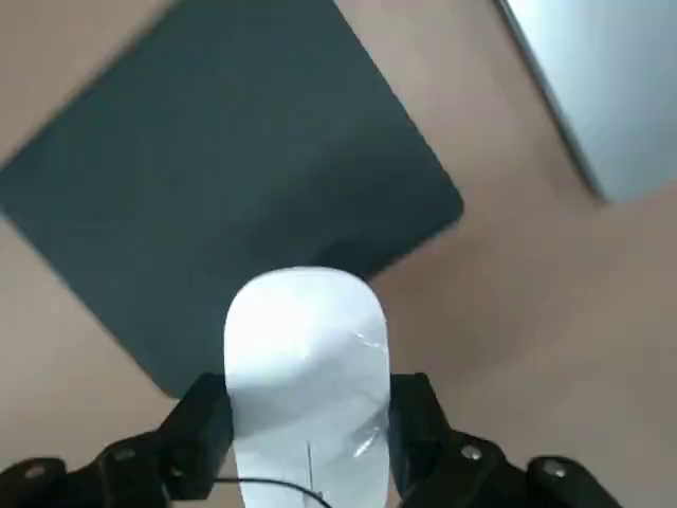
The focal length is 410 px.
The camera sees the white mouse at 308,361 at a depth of 5 inches.
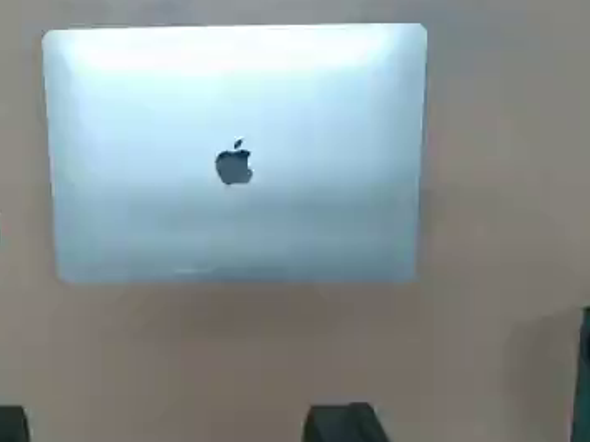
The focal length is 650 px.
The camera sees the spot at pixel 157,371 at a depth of 22 inches.
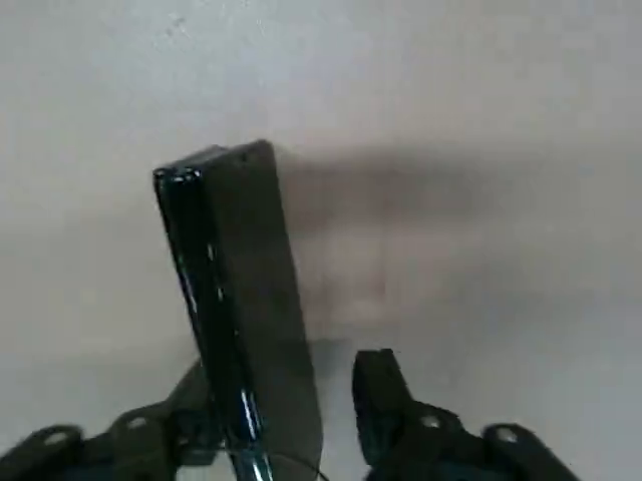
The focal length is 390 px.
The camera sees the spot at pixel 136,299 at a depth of 7 inches.
